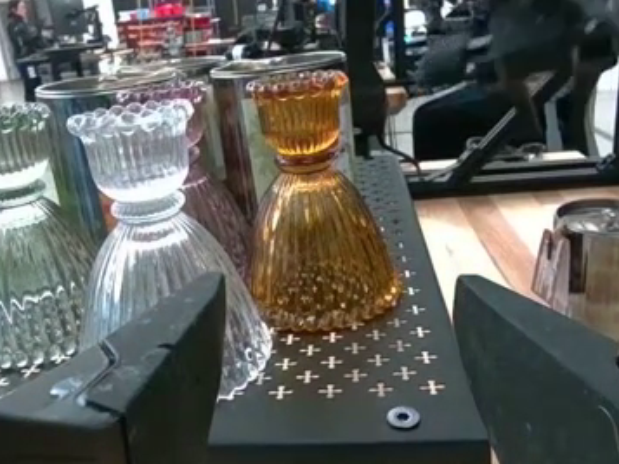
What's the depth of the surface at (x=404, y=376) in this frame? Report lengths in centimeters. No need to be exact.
18 centimeters
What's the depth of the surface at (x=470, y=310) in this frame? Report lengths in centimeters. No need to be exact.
10 centimeters
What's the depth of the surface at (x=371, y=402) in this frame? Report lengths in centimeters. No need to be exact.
17 centimeters
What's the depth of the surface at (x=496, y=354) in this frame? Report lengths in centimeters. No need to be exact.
9 centimeters
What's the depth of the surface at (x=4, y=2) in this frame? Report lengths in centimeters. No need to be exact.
346 centimeters
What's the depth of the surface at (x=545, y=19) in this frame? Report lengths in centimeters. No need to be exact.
39 centimeters
